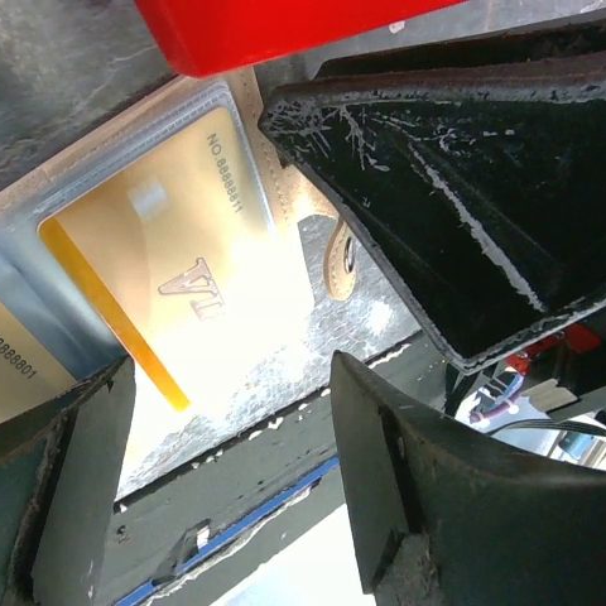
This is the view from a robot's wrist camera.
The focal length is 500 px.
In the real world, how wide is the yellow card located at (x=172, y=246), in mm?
61mm

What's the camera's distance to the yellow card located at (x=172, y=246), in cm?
13.9cm

